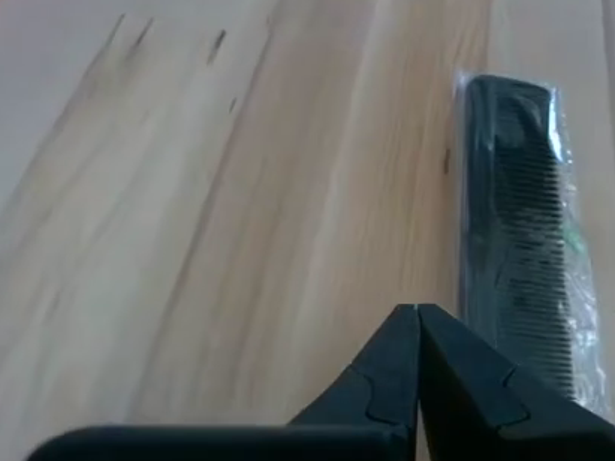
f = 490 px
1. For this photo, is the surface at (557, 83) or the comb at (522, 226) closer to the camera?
The comb at (522, 226).
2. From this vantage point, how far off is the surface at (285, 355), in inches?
About 5 inches.
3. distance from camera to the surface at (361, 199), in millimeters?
About 142 millimeters.
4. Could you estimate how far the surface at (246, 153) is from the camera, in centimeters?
About 15 centimeters.
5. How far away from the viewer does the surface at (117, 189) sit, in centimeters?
About 15 centimeters.
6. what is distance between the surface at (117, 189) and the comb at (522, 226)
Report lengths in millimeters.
About 117 millimeters.
